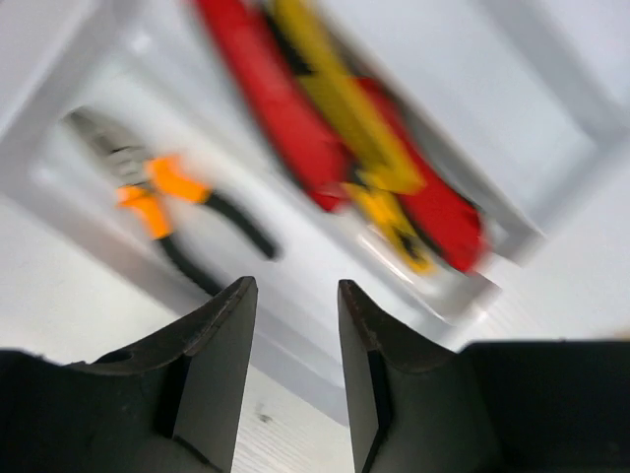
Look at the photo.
Prompt: How far away is the orange-handled pliers from the hand's fingertips in cm?
Response: Roughly 14.2 cm.

